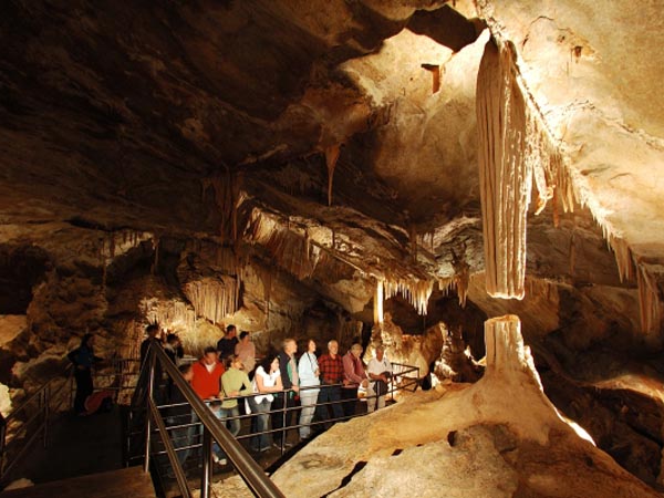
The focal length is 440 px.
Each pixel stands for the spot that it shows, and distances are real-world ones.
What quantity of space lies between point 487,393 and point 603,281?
5.17m

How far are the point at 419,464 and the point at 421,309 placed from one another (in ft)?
26.9

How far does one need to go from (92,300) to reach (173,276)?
220 cm

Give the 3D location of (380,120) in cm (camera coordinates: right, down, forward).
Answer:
(67, -180, 609)

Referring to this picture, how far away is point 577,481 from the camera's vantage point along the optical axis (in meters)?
3.45

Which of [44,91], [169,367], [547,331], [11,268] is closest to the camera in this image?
[169,367]

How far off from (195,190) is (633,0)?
20.9 feet

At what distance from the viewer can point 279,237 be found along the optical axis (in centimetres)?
925

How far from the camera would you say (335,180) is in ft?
23.9

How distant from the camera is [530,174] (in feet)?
13.8

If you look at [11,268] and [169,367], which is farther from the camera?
[11,268]

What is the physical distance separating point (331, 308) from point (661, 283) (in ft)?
30.1

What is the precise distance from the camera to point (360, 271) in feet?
37.6

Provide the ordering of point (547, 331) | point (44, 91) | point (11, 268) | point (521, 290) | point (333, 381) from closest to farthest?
point (521, 290) < point (44, 91) < point (333, 381) < point (11, 268) < point (547, 331)

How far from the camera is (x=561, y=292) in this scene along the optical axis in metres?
9.99

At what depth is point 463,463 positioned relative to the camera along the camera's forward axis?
12.7 feet

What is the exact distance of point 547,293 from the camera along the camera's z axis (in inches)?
388

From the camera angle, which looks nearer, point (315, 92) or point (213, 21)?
point (213, 21)

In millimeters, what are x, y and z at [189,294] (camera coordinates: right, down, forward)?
(-3732, 1203, 11391)

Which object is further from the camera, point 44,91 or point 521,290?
point 44,91

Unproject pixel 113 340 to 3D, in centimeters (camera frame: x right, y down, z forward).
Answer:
(-511, 213, 1013)

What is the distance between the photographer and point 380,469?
12.9ft

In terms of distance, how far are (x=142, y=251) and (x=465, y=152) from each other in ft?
27.9
